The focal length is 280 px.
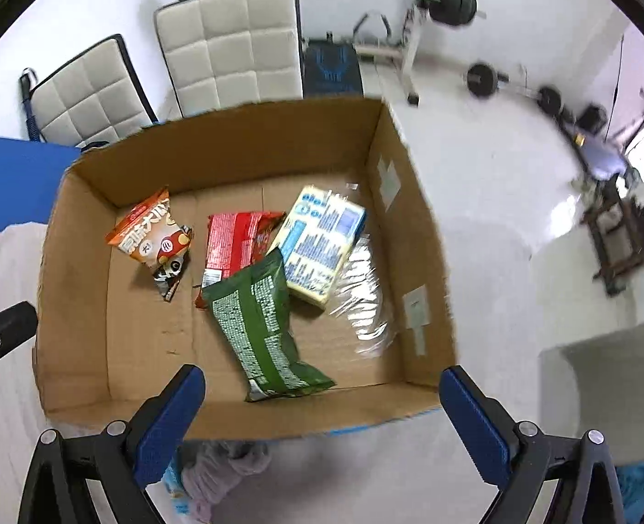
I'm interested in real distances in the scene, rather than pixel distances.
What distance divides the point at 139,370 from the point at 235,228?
18.3cm

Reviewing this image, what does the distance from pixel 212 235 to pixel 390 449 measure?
0.28 m

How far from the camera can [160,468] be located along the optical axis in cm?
5.6

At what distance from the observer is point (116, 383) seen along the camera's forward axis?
23.0 cm

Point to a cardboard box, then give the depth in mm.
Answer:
(429, 260), 193 mm

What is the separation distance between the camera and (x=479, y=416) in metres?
0.07

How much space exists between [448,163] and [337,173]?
1267 mm

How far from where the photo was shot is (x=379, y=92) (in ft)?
4.99

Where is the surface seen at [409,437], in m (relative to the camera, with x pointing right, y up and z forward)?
(0.088, -0.173, 0.232)

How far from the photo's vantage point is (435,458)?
0.22 meters

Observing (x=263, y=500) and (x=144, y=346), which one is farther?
(x=144, y=346)

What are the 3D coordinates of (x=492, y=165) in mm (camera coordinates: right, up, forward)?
(969, 576, 1340)

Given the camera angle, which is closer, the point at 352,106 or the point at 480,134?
the point at 352,106

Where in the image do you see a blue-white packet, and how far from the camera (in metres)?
(185,508), 0.183 metres

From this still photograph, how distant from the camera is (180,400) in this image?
0.08 meters

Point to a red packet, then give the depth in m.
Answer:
[236, 246], 0.255 m

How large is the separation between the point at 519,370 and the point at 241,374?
12.32 inches

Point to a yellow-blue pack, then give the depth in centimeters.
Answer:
[321,246], 23.0 centimeters

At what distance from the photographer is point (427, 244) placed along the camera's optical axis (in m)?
0.19

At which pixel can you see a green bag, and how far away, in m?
(263, 324), 0.204 m

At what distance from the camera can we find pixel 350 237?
23.3 cm

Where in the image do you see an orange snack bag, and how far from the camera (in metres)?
(151, 244), 0.220 metres
